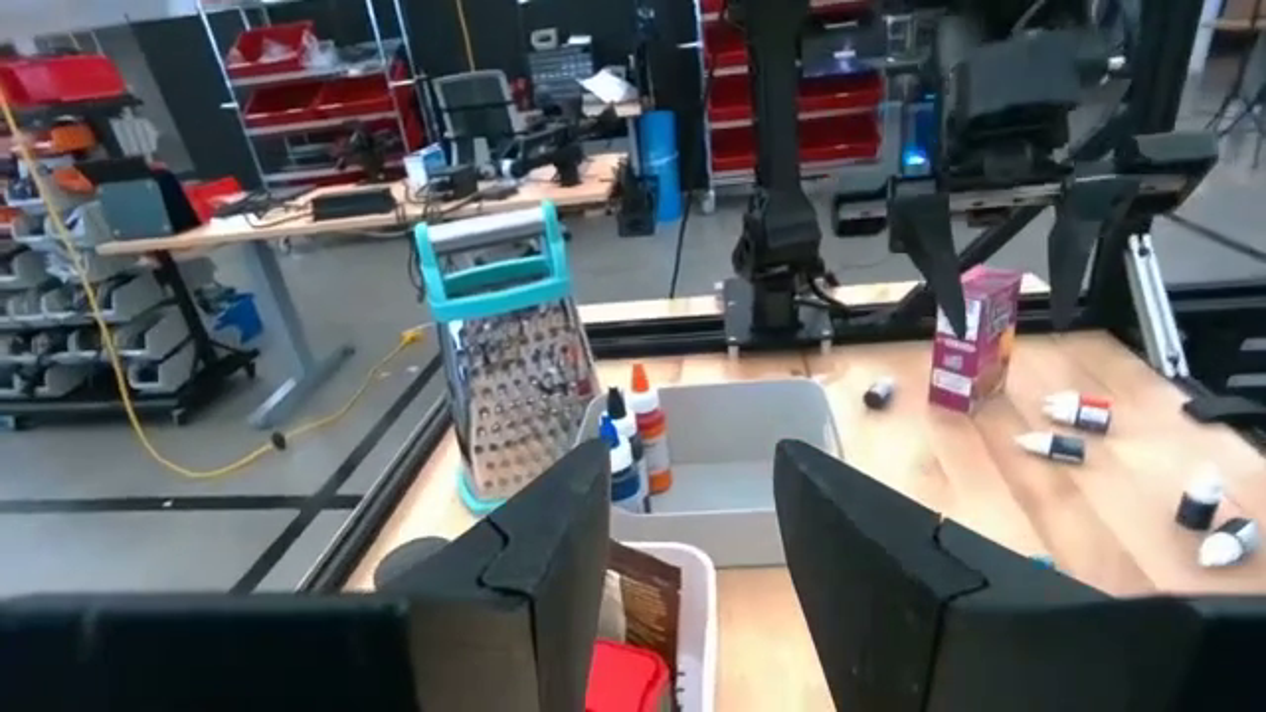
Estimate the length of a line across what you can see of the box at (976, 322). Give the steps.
Real span ≈ 13.3 cm
Endpoints: (963, 410), (985, 267)
Span in pixels = √((985 - 963)² + (410 - 267)²) = 145 px
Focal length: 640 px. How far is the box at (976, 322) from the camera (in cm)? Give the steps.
Depth = focal length × real span / span in pixels = 640 × 13.3 / 145 = 58.7 cm
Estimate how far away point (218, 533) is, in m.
2.004
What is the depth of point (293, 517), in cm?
204.6
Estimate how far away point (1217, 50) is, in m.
3.989
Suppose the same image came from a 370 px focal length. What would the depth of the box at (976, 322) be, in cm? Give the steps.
Depth = focal length × real span / span in pixels = 370 × 13.3 / 145 = 33.9 cm
